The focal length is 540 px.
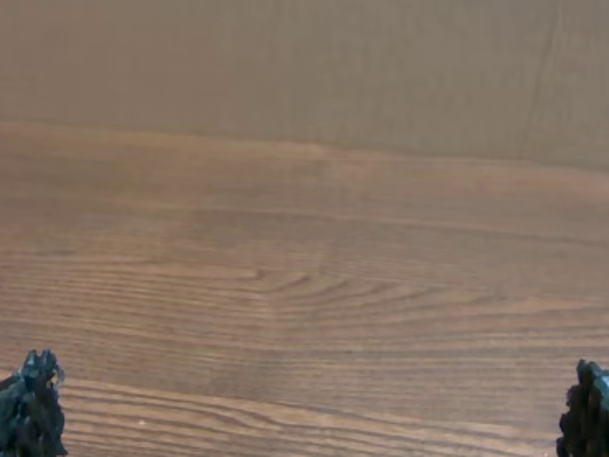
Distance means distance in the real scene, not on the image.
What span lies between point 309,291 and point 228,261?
0.07m

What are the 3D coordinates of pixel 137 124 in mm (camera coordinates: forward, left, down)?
(651, 201, -126)

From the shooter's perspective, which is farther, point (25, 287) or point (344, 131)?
point (344, 131)

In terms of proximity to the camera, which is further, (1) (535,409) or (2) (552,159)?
(2) (552,159)

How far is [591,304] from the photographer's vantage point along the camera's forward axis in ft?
1.27

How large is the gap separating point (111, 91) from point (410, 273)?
0.43 metres

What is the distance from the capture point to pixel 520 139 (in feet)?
1.95

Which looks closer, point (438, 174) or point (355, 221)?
point (355, 221)

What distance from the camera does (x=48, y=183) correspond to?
0.53 meters

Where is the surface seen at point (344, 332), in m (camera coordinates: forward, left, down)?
(0.357, -0.027, 0.068)

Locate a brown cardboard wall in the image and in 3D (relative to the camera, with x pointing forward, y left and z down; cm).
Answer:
(319, 27), at (56.3, -1.6, -21.5)

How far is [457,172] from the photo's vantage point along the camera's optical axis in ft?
1.88

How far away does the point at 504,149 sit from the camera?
60.1cm

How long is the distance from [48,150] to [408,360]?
0.46 m

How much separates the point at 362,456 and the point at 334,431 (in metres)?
0.02

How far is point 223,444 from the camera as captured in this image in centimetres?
28.4

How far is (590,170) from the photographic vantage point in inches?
23.08

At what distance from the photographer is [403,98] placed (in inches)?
23.20
